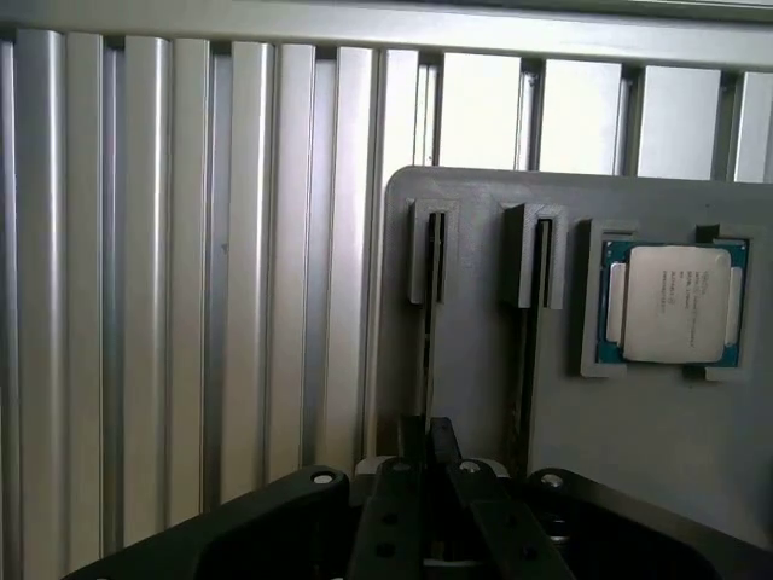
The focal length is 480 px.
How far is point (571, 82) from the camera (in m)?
0.184
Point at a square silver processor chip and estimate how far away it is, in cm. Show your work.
Position in the image: (678, 296)
Edge pixels: (673, 363), (680, 246)
Apparent span = √((680 - 673)² + (363 - 246)²) = 117 px
True span ≈ 4.2 cm
Depth = focal length × true span / apparent span = 480 × 4.2 / 117 = 17.2 cm
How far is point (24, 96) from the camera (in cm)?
18.1
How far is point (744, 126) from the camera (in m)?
0.187
